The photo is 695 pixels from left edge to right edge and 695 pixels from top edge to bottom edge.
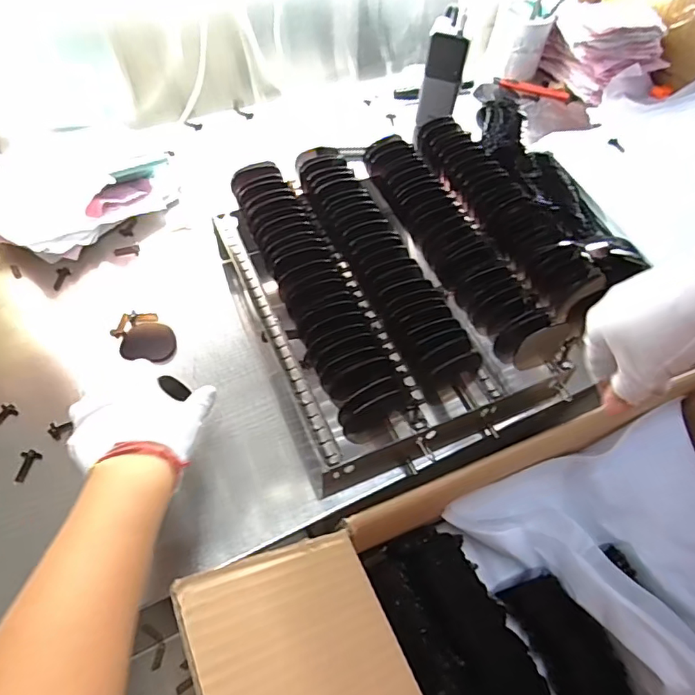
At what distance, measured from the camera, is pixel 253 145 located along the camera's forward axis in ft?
2.358

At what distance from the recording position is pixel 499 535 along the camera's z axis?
20.23 inches

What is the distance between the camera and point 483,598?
47.3cm

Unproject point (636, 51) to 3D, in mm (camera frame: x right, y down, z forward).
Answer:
(443, -453, 782)

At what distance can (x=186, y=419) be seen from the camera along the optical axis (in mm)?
406

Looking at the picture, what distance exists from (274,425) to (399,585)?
19.0 cm

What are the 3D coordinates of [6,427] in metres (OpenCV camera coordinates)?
(-0.305, 0.071, 0.450)

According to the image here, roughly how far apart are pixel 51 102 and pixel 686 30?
3.190ft

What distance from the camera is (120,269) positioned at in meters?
0.618

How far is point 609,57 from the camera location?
0.787m

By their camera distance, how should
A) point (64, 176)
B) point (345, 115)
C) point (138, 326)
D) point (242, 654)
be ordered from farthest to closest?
point (345, 115)
point (64, 176)
point (138, 326)
point (242, 654)

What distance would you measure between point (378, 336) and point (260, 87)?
21.73 inches

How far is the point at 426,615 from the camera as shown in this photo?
456mm

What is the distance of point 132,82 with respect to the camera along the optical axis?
77.9 cm

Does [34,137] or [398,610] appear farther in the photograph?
[34,137]

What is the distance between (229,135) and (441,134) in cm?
32.8

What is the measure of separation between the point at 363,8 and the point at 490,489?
78.9 cm

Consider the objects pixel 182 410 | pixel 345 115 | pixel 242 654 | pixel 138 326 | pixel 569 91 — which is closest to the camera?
pixel 242 654

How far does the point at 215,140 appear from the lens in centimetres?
71.7

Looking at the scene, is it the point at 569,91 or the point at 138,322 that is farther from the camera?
the point at 569,91

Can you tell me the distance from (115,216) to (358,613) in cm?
49.5

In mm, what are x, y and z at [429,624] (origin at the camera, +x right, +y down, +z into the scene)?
(74, 252, 452)
